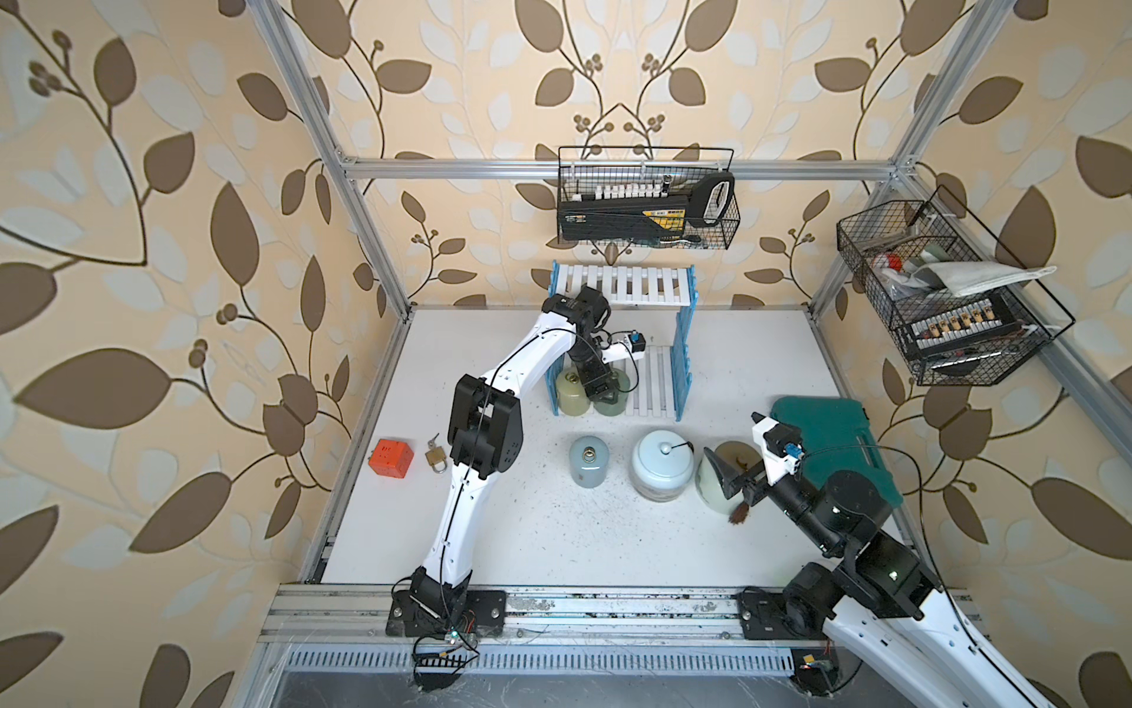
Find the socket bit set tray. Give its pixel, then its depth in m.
(980, 320), 0.667 m
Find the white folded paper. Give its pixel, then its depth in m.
(964, 278), 0.647 m
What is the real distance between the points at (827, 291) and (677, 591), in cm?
87.2
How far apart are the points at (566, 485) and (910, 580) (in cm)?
58.0
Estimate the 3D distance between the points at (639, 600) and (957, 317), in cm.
70.9
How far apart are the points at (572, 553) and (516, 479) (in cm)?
18.9
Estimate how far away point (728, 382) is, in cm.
107.9
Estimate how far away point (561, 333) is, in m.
0.683
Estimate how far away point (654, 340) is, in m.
1.160
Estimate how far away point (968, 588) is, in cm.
78.2
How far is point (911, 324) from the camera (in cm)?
74.0
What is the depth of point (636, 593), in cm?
77.9
